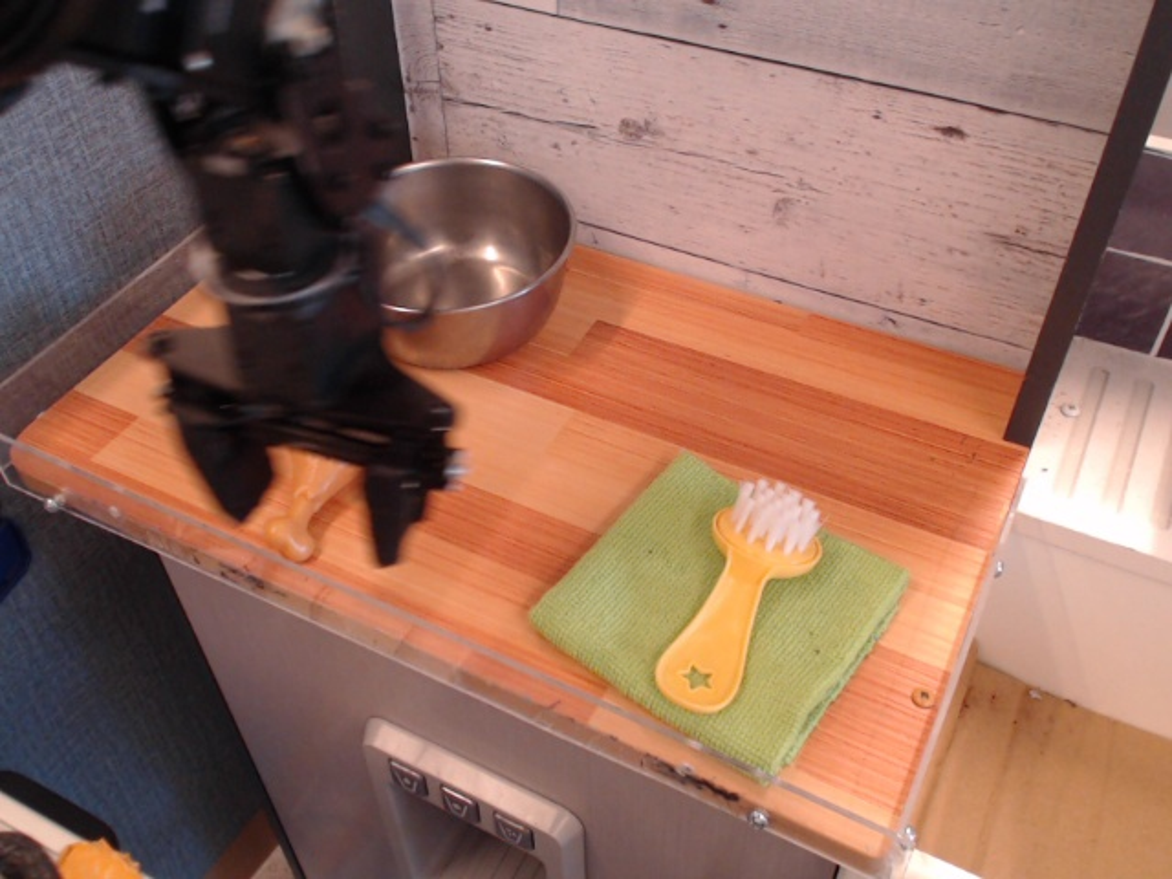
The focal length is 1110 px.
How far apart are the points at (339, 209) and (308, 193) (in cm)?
0.9
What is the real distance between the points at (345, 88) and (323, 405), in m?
0.095
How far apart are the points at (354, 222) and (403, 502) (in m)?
0.088
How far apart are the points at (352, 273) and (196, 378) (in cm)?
6.7
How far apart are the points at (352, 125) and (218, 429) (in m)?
0.116
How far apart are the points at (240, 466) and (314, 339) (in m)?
0.081
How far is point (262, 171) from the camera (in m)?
0.273
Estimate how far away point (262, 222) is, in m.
0.285
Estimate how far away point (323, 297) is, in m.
0.311
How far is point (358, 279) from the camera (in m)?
0.329
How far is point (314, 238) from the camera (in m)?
0.298
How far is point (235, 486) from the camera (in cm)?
37.3
